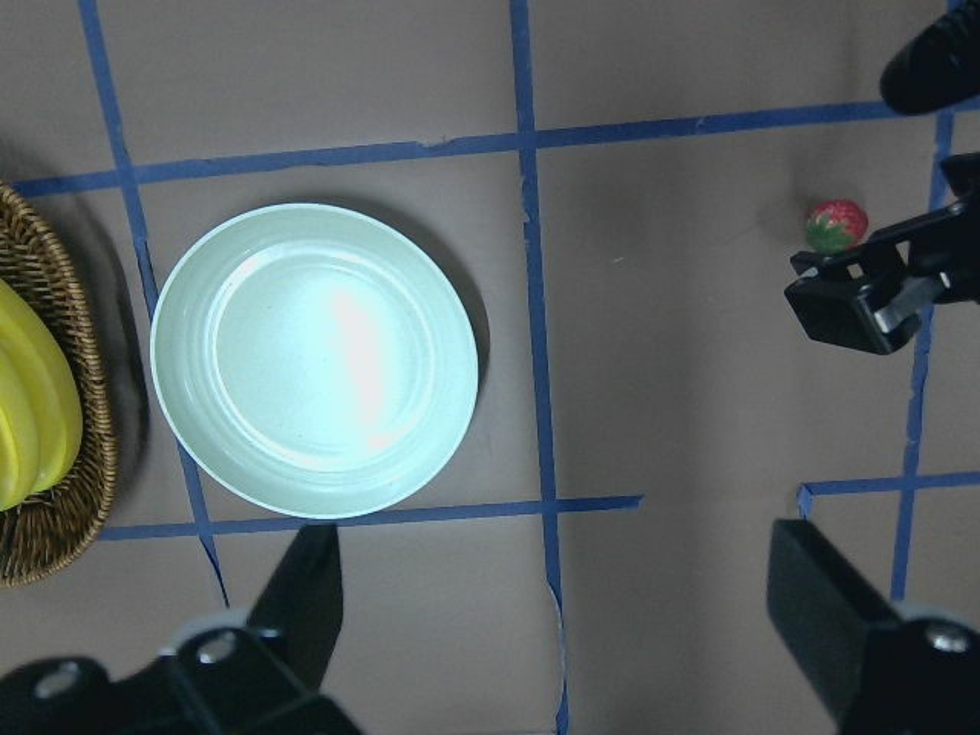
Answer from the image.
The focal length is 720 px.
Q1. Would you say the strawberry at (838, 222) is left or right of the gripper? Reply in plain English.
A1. I'd say right.

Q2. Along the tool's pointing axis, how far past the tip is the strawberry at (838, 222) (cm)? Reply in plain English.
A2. It's 26.2cm.

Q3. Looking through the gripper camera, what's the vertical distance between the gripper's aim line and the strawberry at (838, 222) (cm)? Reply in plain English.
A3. Jog 6.6cm up.

